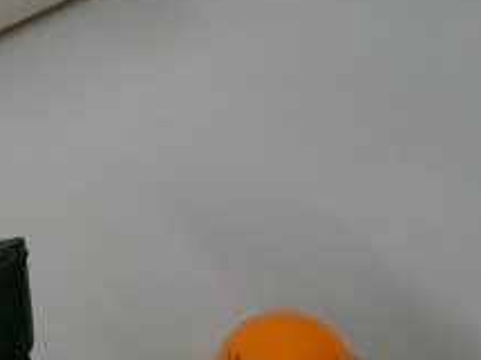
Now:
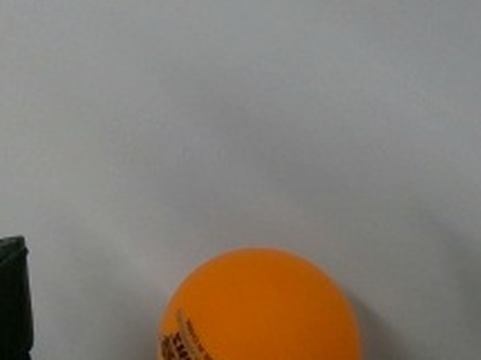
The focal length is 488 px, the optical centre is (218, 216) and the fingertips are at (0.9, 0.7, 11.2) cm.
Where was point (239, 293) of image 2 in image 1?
[271, 336]
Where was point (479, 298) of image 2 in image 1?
[451, 351]
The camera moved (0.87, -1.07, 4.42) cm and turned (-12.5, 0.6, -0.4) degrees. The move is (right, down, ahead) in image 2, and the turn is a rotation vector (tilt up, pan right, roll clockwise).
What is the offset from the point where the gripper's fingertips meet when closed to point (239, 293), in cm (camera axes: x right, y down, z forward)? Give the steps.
In image 1: (271, 336)
Lens distortion: small
With the camera's turn undone = (271, 336) rotated by (12.5, -0.6, 0.4) degrees = (264, 227)
Parallax in y = 227 − 293 = -66 px
Pixels from centre = 227 − 216 = 11 px
Depth = (focal length × move down − pixels from centre × move ahead) ÷ parallax = (488 × (-1.07) − 11 × 4.42) ÷ (-66) = (-522.16 − 48.62) ÷ (-66) = -570.78 ÷ (-66) = 8.6 cm
Right of the camera = (x − centre x) × depth ÷ focal length = (239 − 218) × 8.6 ÷ 488 = 0.4 cm
Down from the camera = (y − centre y) × depth ÷ focal length = (293 − 216) × 8.6 ÷ 488 = 1.4 cm
Offset = (right, down, depth) − fingertips = (0.4, 1.4, 8.6) − (0.9, 0.7, 11.2) = (-0.5, 0.7, -2.6) cm
Is that point where the fingertips would close? maybe
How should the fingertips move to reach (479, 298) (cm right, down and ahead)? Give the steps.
In image 1: (451, 351)
Lens distortion: small
With the camera's turn undone = (451, 351) rotated by (12.5, -0.6, 0.4) degrees = (436, 242)
Parallax in y = 242 − 298 = -56 px
Pixels from centre = 242 − 216 = 26 px
Depth = (focal length × move down − pixels from centre × move ahead) ÷ parallax = (488 × (-1.07) − 26 × 4.42) ÷ (-56) = (-522.16 − 114.92) ÷ (-56) = -637.08 ÷ (-56) = 11.4 cm
Right of the camera = (x − centre x) × depth ÷ focal length = (479 − 218) × 11.4 ÷ 488 = 6.1 cm
Down from the camera = (y − centre y) × depth ÷ focal length = (298 − 216) × 11.4 ÷ 488 = 1.9 cm
Offset = (right, down, depth) − fingertips = (6.1, 1.9, 11.4) − (0.9, 0.7, 11.2) = (5.2, 1.2, 0.2) cm
Is that point where the fingertips would close? no
